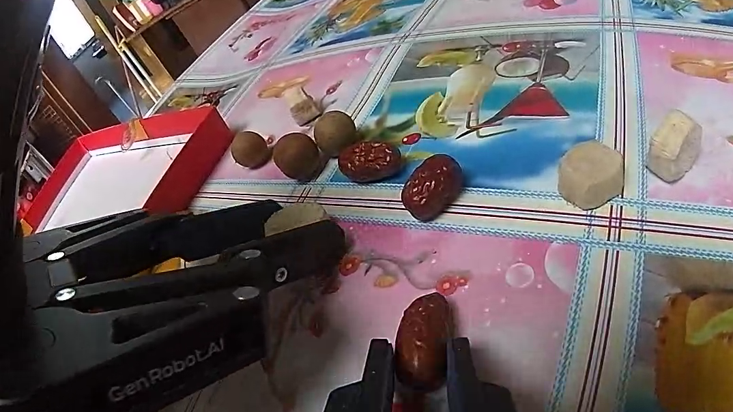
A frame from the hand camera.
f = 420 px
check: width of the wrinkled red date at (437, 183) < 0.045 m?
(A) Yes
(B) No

(A) Yes

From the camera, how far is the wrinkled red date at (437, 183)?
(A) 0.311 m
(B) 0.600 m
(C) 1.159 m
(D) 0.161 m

(D) 0.161 m

